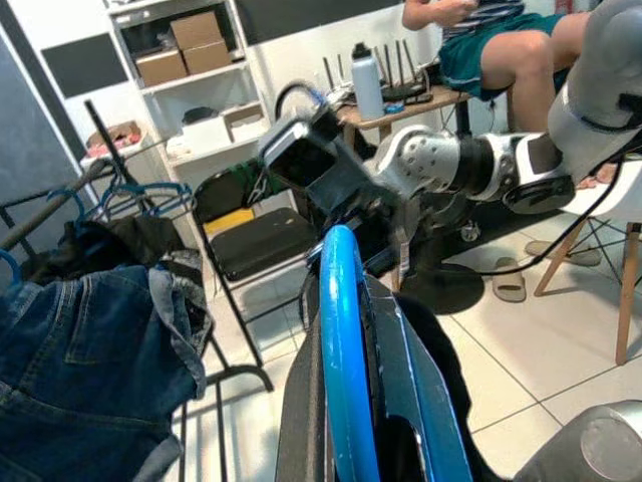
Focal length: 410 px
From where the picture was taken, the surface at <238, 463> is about 1118 millimeters away.
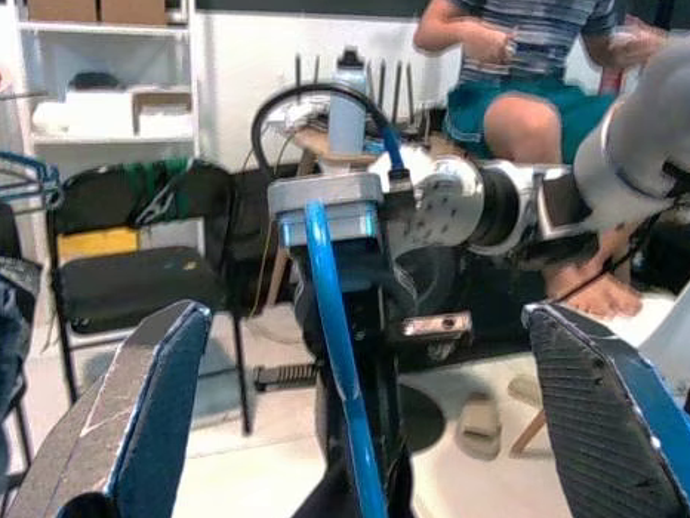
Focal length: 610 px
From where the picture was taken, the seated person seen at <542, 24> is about 1432 millimeters away.
